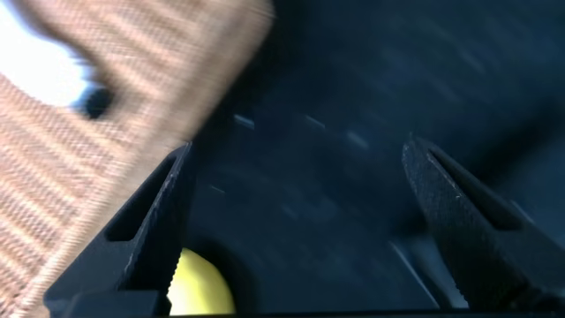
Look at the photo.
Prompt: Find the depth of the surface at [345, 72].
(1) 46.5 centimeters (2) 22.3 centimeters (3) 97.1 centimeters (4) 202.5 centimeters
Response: 2

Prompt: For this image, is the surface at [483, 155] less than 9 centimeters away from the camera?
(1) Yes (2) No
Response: 2

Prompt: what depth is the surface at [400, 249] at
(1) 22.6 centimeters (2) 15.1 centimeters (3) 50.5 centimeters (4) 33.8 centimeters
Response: 1

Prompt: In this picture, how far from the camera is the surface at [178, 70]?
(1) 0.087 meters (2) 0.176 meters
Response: 2

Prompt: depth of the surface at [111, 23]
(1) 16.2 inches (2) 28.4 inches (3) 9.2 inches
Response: 3

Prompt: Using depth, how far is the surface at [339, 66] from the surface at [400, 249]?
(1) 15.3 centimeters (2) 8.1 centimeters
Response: 1

